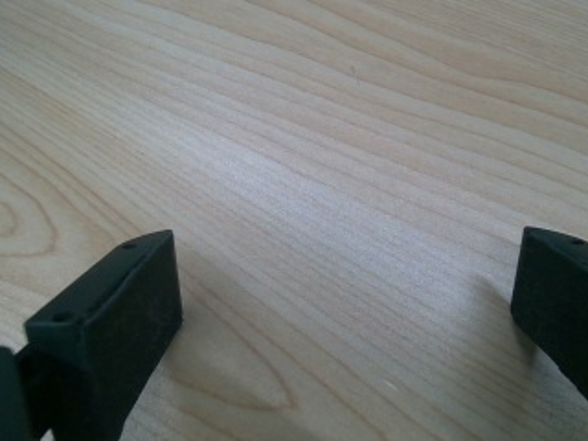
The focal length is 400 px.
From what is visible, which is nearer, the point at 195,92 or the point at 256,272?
the point at 256,272

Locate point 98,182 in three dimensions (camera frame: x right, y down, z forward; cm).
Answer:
(-5.9, -1.1, 12.3)

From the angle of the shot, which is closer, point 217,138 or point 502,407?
point 502,407

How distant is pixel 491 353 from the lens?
95 millimetres

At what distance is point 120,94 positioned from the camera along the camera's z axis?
14.0 cm

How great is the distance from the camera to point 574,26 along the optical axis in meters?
0.150

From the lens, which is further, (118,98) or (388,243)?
(118,98)

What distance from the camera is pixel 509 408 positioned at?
0.292 feet

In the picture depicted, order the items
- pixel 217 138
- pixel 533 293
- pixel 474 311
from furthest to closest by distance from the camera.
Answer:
1. pixel 217 138
2. pixel 474 311
3. pixel 533 293

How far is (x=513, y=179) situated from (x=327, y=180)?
57 mm

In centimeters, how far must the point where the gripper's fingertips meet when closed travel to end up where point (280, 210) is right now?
2.1

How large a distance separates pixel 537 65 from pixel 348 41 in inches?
2.75

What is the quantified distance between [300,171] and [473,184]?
5.2 cm

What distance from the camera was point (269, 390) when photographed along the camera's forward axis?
0.305ft

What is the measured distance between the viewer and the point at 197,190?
0.395 feet

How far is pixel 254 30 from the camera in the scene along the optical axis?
0.154 meters

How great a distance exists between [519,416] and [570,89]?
4.43 inches

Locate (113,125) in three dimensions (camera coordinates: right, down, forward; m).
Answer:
(-0.059, -0.031, 0.133)

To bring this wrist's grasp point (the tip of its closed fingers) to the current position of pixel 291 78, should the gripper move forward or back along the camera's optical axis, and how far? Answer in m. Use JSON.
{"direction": "forward", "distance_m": 0.029}

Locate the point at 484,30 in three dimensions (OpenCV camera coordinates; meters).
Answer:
(0.074, -0.074, 0.150)

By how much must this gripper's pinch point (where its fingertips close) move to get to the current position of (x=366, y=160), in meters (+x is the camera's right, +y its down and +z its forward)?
(0.008, -0.025, 0.012)

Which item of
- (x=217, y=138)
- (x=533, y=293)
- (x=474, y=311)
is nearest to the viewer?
(x=533, y=293)

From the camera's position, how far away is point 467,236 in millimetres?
110

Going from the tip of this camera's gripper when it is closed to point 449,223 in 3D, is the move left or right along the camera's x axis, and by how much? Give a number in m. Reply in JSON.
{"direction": "right", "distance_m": 0.030}

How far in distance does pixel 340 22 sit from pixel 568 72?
8.6 centimetres

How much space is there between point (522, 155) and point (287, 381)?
9.9 centimetres

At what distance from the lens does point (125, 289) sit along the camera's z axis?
6.7cm
